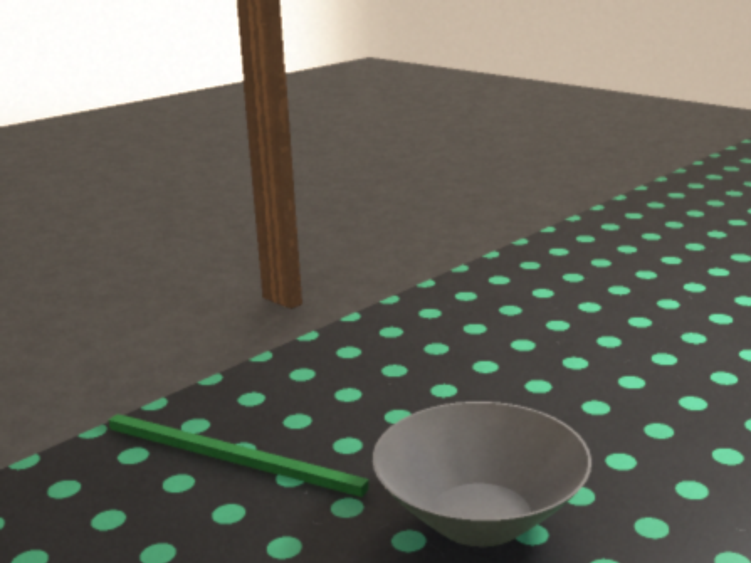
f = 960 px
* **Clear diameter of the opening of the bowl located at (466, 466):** 128 millimetres
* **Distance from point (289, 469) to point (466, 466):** 118 millimetres
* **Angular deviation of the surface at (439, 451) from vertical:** 40°
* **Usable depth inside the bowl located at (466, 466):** 42 millimetres
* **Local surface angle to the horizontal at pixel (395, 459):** 53°
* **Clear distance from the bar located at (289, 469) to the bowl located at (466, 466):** 32 millimetres
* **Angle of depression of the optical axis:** 22°
